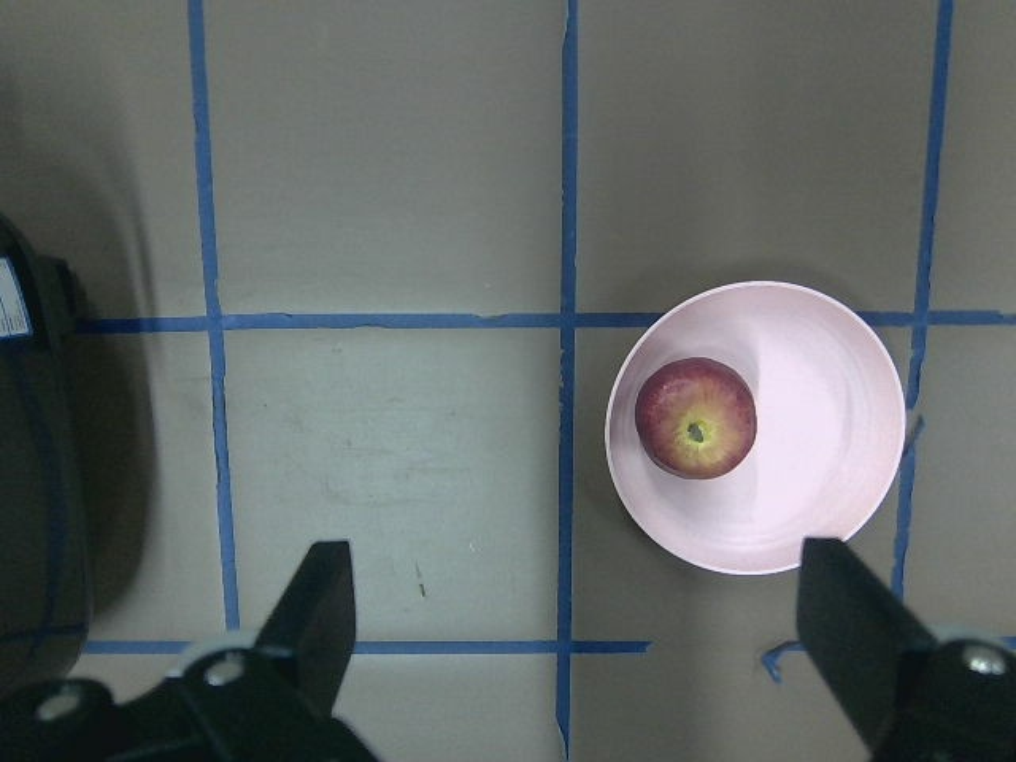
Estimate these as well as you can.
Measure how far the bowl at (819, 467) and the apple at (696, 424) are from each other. 131 millimeters
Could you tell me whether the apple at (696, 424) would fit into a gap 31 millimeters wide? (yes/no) no
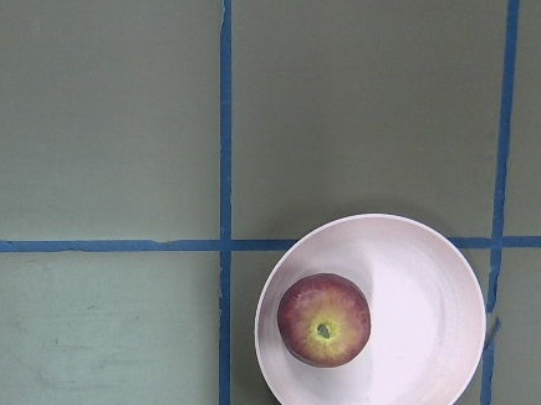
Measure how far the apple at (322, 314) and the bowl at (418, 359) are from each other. 133 millimeters
